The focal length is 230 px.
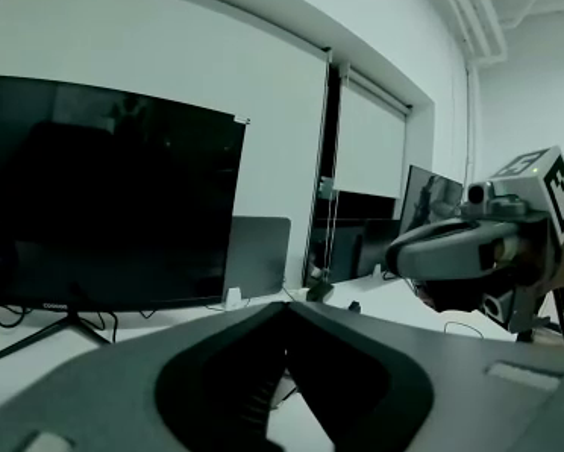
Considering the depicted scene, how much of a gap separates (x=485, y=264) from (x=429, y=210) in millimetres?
805

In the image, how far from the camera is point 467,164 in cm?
184.0

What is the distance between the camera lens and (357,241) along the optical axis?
137.7 cm

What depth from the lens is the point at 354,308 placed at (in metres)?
0.597

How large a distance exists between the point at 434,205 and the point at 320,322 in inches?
37.38

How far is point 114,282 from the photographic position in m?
0.343

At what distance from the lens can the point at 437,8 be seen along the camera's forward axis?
1252 millimetres

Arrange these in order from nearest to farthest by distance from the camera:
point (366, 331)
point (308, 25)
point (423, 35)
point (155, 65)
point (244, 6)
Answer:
point (366, 331) < point (155, 65) < point (244, 6) < point (308, 25) < point (423, 35)

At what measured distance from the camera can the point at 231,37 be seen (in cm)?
63.1

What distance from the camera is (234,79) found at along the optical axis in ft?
2.231

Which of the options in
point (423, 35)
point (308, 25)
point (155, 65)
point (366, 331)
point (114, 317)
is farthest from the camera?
point (423, 35)

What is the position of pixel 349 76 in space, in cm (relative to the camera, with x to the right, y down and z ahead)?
(35.7, -77.4, 100.5)

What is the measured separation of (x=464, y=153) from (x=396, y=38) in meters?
1.527

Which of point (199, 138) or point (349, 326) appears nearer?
point (349, 326)

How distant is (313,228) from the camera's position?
101.4cm

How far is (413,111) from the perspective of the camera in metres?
1.347

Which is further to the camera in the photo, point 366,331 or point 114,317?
point 114,317

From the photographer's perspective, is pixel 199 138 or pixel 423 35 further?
pixel 423 35

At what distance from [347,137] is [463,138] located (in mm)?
1610

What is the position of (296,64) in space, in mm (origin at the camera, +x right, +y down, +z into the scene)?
(59, -663, 794)

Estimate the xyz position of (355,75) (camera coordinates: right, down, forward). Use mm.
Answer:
(393, -788, 1007)

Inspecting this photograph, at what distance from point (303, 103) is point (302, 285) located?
805 millimetres

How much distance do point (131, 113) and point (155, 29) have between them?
518 millimetres
